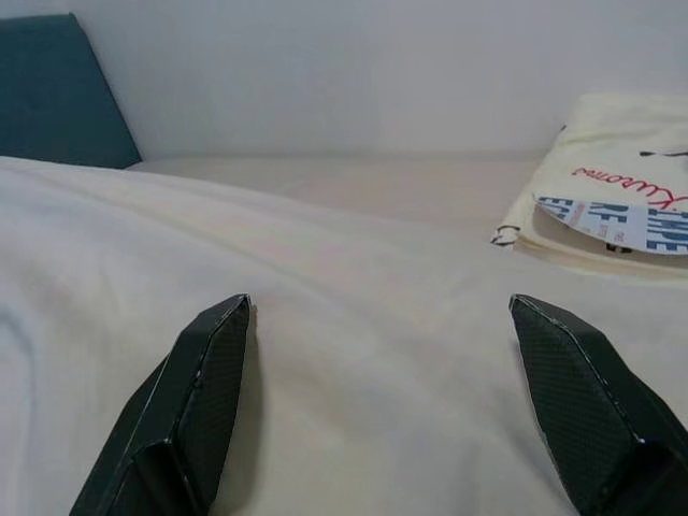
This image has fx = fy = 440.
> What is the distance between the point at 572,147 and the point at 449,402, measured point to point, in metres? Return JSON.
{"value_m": 0.726}
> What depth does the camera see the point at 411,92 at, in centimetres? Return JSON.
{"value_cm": 88.1}
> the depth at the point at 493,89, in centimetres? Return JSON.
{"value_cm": 82.1}
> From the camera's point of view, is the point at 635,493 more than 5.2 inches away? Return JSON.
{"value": false}
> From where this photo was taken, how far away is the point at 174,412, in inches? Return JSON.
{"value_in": 2.8}
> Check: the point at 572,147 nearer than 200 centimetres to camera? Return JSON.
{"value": true}
